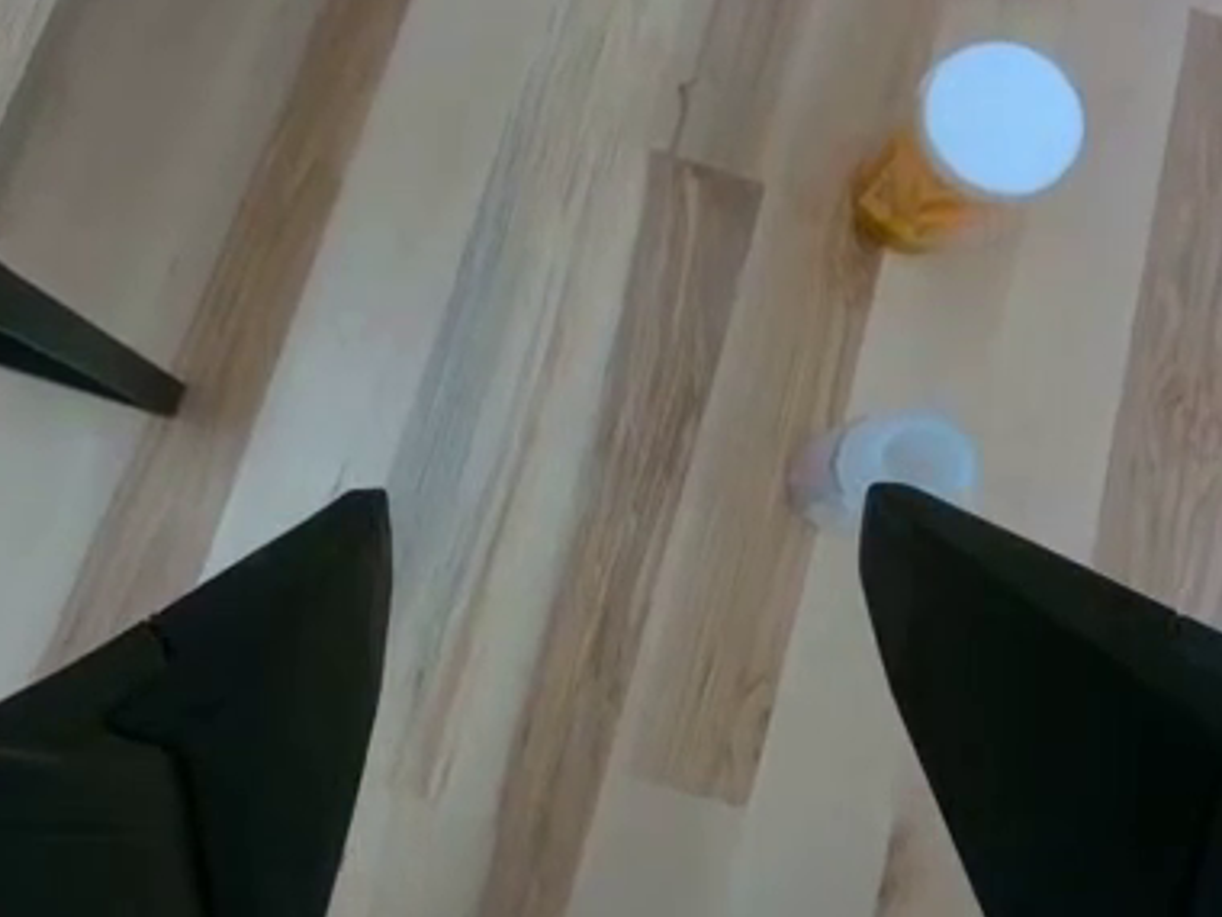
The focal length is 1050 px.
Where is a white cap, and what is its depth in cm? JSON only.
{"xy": [1004, 114], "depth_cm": 28.5}
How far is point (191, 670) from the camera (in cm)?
6.7
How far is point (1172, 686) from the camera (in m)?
0.063
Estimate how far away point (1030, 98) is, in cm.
28.6
